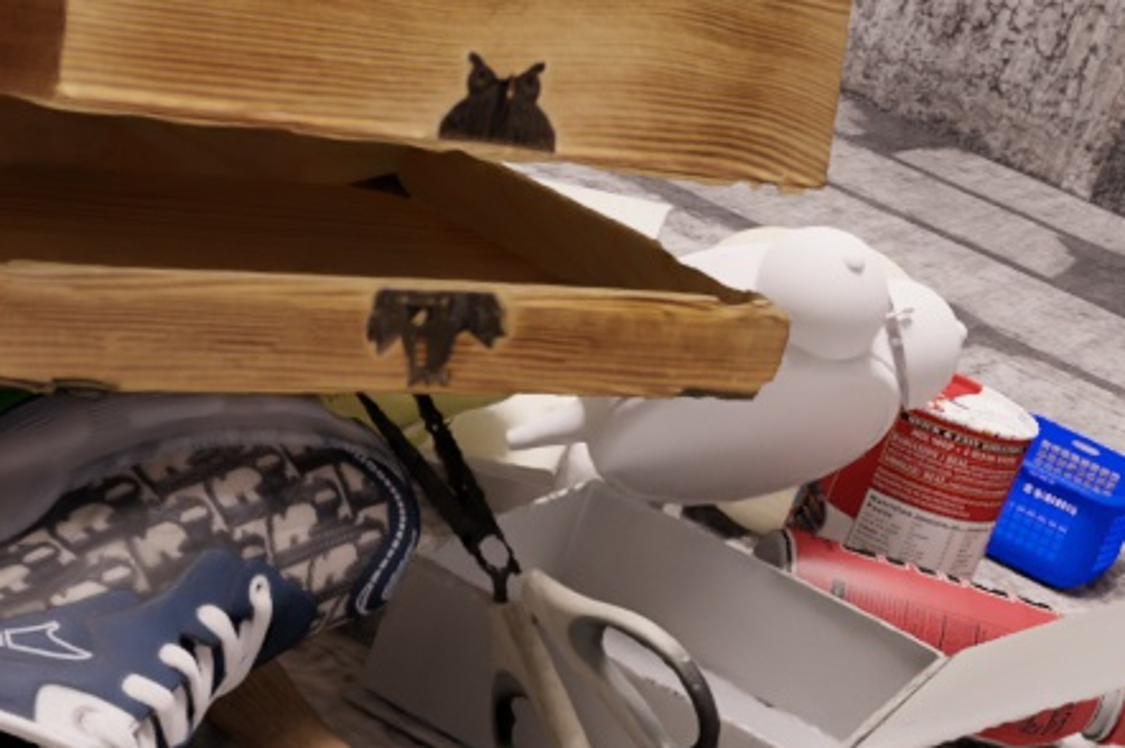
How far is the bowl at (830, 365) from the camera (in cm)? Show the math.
Edge pixels: (762, 227), (762, 528)
Physical span ≈ 14.0 cm
Apparent span = 528 - 227 = 301 px
Focal length ≈ 2340 px
Distance = focal length * physical span / apparent span = 2340 * 14.0 / 301 = 108.8 cm
